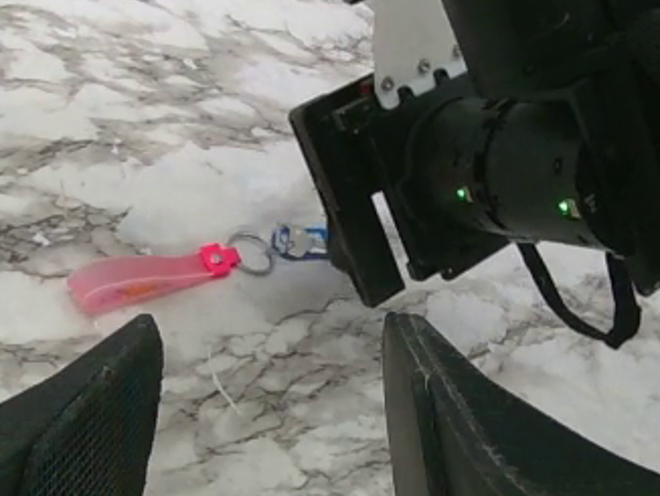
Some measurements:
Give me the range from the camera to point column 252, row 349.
41.8 centimetres.
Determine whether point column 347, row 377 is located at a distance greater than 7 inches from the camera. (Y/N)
Y.
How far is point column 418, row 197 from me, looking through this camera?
34.4 centimetres.
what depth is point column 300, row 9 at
67.8 centimetres.
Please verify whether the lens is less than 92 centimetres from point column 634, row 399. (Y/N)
Y.
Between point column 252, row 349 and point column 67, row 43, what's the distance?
24.3 centimetres.
